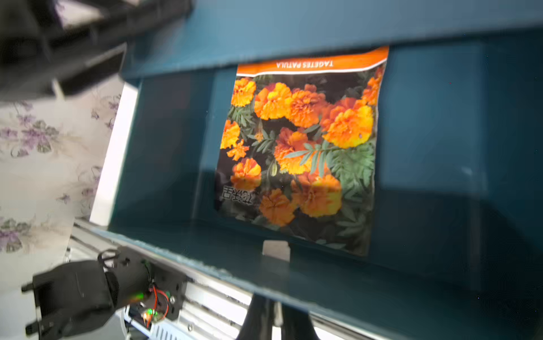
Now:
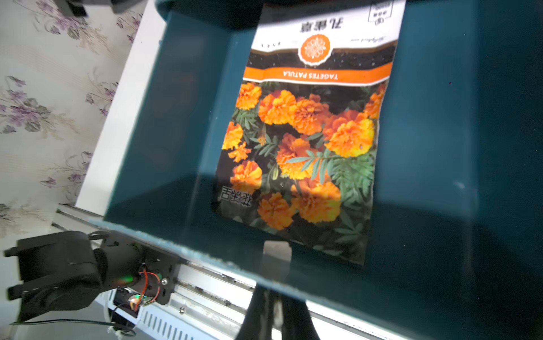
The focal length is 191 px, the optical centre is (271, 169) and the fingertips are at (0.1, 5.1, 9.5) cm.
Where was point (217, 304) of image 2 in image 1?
[222, 322]
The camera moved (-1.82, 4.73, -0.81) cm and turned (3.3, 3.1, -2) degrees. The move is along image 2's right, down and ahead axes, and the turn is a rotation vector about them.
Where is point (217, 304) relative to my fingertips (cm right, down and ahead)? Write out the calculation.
Match in image 1: (222, 322)
Lens distortion: small
With the camera's turn undone = (222, 322) rotated by (-3.3, -3.1, 2) degrees = (202, 342)
Disparity in y = 342 - 304 = 38 px
Pixels from centre = 342 - 169 = 173 px
Depth = (focal length · move down - pixels from centre · move ahead) / disparity = (191 · 4.73 - 173 · (-0.81)) / 38 = (903.43 - (-140.13)) / 38 = 1043.56 / 38 = 27.5 cm
Right of the camera ≈ -7.7 cm
Down from the camera ≈ 18.2 cm
From the fingertips = (right, down, depth) - fingertips = (-7.7, 18.2, 27.5) - (0.1, 5.1, 9.5) = (-7.8, 13.1, 18.0) cm
Would the fingertips close on that exact spot? no
